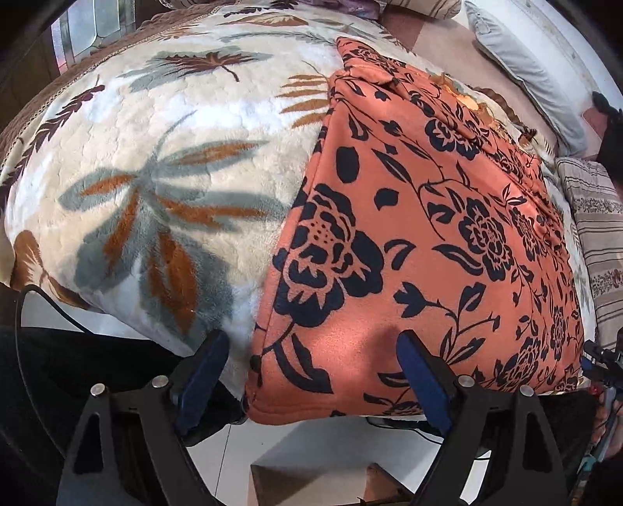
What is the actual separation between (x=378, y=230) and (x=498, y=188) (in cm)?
18.8

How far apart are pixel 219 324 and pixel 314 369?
0.052 metres

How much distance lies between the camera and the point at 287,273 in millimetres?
106

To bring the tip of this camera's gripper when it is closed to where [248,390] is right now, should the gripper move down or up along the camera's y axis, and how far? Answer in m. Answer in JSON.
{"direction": "down", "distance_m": 0.031}

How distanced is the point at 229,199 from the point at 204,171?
0.026 meters

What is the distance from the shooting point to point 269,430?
0.418 m

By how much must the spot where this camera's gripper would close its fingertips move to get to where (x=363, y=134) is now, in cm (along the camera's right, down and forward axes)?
(3.8, -12.8, 1.7)

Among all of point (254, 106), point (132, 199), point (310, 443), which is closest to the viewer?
point (132, 199)

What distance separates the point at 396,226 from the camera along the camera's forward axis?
0.426 ft

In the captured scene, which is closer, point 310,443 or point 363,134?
point 363,134

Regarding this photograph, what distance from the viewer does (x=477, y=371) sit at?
0.429 ft

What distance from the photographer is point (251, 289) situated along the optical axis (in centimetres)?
11.2

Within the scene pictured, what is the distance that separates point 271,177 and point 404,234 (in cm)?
8.1

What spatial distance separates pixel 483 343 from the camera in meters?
0.132

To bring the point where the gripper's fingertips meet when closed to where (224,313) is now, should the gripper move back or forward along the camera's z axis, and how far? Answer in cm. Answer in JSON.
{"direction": "back", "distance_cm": 2.1}

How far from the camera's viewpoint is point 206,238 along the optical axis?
108 millimetres

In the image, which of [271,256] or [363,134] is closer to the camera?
[271,256]

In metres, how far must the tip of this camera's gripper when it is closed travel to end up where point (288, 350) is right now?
0.027

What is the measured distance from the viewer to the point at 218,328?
0.109 m

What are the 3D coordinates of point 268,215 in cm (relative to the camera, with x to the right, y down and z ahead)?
(-2.1, -2.6, 11.7)

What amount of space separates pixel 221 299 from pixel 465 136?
29.6 centimetres

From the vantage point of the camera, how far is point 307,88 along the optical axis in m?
0.171

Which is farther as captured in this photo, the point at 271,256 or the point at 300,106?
the point at 300,106

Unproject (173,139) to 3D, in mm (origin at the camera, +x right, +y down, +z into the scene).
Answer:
(-87, -81, 118)

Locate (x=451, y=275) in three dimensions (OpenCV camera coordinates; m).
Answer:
(0.089, 0.005, 0.132)

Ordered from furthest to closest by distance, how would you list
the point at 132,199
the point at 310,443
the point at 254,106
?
the point at 310,443 > the point at 254,106 > the point at 132,199
